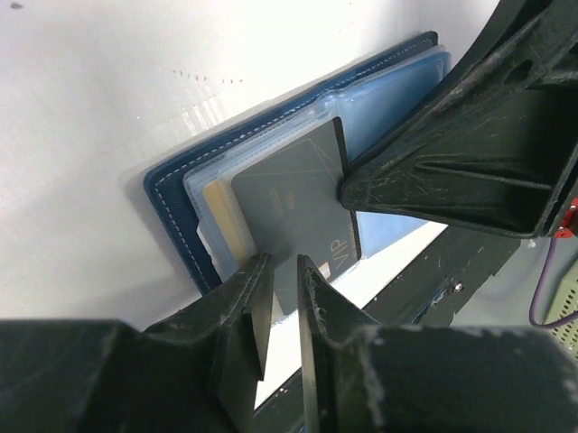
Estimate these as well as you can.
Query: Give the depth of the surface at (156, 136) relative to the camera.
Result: ~11.5 centimetres.
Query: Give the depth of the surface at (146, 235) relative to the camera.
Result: ~12.6 centimetres.
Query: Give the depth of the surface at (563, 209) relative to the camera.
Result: ~13.4 centimetres.
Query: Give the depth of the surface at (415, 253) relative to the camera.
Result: ~25.9 centimetres.
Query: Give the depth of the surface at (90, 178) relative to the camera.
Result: ~10.8 centimetres.
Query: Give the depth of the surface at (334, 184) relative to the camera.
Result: ~16.0 centimetres.
